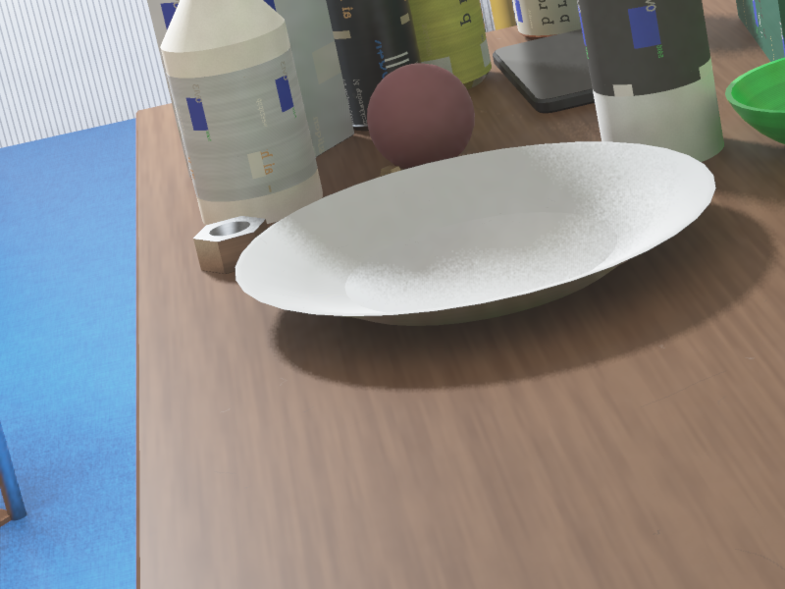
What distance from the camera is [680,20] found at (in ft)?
3.47

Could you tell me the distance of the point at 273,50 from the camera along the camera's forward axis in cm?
111.2

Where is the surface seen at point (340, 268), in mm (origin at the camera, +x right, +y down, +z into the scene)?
(-24, -12, 1018)

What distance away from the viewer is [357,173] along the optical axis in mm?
1185

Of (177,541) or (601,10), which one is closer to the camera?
(177,541)

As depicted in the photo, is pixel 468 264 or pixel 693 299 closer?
pixel 693 299

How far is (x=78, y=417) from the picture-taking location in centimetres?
270.6

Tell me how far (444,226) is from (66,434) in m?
1.67

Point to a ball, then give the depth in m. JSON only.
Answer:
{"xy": [420, 116], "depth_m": 1.128}

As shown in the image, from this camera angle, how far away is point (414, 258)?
101.6 cm

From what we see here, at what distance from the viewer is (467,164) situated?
1085mm

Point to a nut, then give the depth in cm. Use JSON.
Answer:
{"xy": [226, 242], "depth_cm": 106.1}

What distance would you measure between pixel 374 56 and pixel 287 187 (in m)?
0.15

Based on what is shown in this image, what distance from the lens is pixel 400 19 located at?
124.5 centimetres

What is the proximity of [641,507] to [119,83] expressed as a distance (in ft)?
11.37

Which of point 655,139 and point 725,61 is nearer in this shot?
point 655,139

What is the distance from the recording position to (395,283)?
989mm

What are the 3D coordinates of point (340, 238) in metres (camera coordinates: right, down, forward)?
(-0.025, -0.027, 1.044)

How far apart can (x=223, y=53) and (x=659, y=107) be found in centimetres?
21.9
